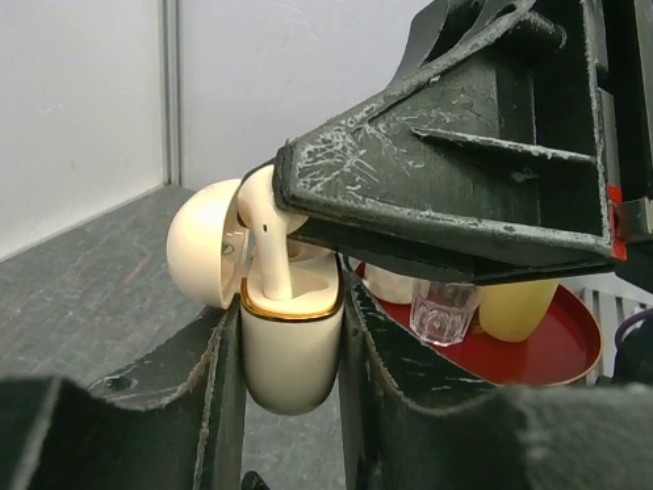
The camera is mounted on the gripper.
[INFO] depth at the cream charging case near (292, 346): 11 centimeters
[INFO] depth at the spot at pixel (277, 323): 10 centimeters
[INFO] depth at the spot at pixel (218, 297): 11 centimeters
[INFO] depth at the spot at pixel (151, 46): 84 centimeters
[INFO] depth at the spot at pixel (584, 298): 74 centimeters
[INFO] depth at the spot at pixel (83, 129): 76 centimeters
